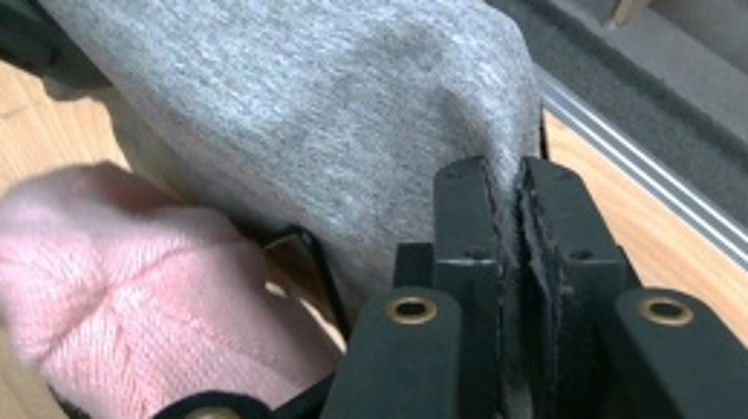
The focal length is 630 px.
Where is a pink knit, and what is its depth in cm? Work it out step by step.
Position in the image: (116, 275)
Opposite edges: (55, 388), (229, 223)
Size in pixels = √((229 − 55)² + (388 − 223)²) = 240 px
Actual size ≈ 5.4 cm
Distance = focal length × actual size ÷ size in pixels = 630 × 5.4 ÷ 240 = 14.2 cm
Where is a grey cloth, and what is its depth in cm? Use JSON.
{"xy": [316, 70], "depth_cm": 11.1}
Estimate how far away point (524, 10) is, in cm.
146.2
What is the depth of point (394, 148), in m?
0.111
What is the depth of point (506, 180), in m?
0.103
